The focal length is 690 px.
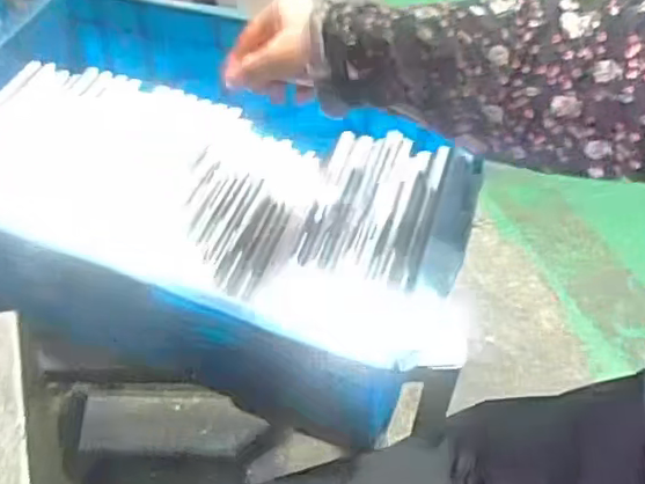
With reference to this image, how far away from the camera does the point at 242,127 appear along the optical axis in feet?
1.944

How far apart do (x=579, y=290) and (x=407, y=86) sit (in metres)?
1.095

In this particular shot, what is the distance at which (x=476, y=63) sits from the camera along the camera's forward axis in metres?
0.422

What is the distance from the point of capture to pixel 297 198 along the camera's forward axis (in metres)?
0.598

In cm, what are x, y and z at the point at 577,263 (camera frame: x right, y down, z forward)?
(50.2, 4.3, 144.9)

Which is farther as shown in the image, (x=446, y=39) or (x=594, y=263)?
(x=594, y=263)

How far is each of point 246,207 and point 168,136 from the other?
0.308 ft

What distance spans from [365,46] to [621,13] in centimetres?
13.8

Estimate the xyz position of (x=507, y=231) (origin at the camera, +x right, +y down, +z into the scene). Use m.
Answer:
(0.375, -0.023, 1.475)

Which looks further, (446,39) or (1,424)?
(446,39)

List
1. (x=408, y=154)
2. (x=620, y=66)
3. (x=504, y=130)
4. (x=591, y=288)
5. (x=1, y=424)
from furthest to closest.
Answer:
(x=591, y=288) > (x=408, y=154) > (x=504, y=130) > (x=620, y=66) > (x=1, y=424)

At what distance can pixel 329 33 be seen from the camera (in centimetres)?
43.4

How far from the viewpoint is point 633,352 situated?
1.334 metres

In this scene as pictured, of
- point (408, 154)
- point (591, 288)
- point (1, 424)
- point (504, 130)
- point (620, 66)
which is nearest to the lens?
point (1, 424)

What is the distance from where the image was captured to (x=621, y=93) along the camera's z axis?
15.54 inches

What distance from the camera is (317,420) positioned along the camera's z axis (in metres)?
0.554

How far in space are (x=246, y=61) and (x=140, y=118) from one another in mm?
161

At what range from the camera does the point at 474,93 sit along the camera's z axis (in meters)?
0.433

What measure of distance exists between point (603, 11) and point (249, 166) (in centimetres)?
29.8

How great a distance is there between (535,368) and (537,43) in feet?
3.288

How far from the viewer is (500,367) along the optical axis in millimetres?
1313

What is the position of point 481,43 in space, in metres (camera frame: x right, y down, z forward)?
(0.091, -0.116, 0.417)

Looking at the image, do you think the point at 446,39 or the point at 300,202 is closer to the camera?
the point at 446,39
